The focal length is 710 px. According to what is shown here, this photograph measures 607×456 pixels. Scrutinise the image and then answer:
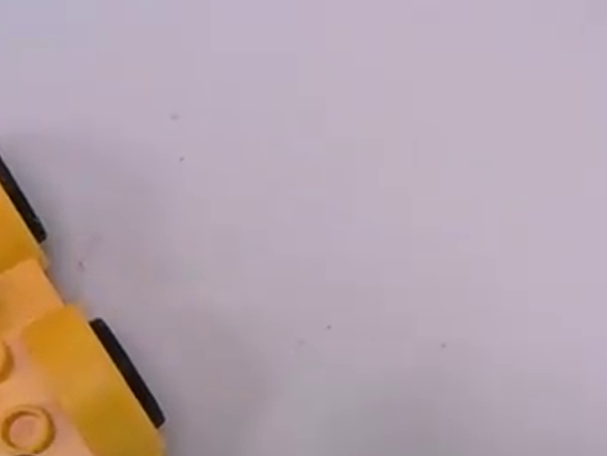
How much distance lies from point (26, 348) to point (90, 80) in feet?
0.251

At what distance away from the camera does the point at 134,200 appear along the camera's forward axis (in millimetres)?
180

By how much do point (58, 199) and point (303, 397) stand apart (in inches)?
2.97

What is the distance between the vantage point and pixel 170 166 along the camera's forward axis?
184 millimetres

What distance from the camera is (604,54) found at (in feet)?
0.723

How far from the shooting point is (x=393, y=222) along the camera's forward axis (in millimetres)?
189

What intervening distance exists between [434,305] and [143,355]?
2.89 inches

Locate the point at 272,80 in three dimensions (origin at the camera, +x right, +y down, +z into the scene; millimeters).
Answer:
(-8, -41, 197)

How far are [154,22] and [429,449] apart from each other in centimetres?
13.3

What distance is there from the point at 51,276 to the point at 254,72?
0.245 feet

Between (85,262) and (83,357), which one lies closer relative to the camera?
(83,357)

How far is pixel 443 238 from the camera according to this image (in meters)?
0.190

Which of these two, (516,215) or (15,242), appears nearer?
(15,242)

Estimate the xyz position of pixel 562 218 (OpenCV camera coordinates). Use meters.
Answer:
(0.075, -0.003, 0.198)

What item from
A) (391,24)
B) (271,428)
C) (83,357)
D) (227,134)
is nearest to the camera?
(83,357)

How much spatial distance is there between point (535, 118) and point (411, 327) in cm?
7.7

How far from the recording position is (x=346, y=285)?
181mm

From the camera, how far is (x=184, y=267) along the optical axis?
0.578 ft

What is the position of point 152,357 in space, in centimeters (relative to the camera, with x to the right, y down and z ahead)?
(-3.5, 3.0, 16.8)

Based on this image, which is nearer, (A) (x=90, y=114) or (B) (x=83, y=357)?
(B) (x=83, y=357)

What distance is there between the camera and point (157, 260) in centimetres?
17.6

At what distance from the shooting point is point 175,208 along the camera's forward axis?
18.1cm

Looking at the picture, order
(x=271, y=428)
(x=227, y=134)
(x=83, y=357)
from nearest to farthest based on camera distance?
1. (x=83, y=357)
2. (x=271, y=428)
3. (x=227, y=134)
